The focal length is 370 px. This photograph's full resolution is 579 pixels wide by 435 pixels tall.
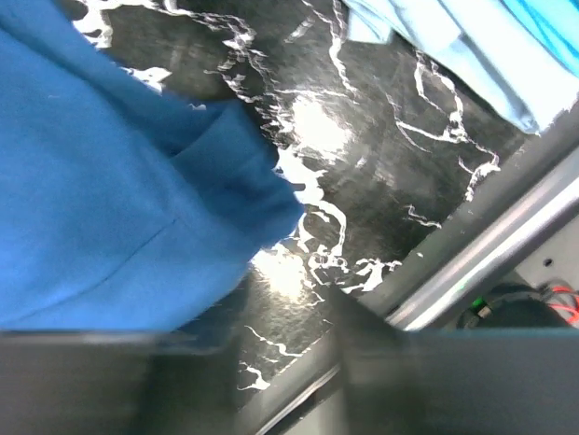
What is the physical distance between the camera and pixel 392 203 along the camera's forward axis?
217 millimetres

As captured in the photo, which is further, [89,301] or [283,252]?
[283,252]

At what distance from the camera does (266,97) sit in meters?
0.187

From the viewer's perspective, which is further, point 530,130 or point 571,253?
point 571,253

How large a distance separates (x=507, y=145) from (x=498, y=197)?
0.035 meters

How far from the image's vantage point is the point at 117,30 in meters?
0.170

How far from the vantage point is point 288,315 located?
0.799 feet

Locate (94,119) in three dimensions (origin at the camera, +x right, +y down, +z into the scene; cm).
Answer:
(-9.0, -4.6, 16.9)

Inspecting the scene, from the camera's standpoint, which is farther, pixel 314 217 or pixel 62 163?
pixel 314 217

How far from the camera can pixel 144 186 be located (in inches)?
7.06

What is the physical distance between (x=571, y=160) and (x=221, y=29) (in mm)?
217

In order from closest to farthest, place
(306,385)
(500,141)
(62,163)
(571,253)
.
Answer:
(62,163) < (500,141) < (571,253) < (306,385)

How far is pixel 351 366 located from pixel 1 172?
0.584ft

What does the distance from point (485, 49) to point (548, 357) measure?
170 millimetres

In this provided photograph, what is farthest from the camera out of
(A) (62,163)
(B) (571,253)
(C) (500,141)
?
(B) (571,253)

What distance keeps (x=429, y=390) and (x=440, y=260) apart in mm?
223

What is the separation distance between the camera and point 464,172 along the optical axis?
0.699 ft

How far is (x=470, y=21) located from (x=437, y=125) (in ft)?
0.183

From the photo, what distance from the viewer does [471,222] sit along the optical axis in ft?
0.767

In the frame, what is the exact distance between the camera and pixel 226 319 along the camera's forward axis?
0.087 m

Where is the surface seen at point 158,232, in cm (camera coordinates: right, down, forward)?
(-6.7, 0.8, 18.7)

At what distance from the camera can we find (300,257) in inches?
8.91

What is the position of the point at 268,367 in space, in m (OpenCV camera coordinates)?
(-0.015, 0.108, 0.261)
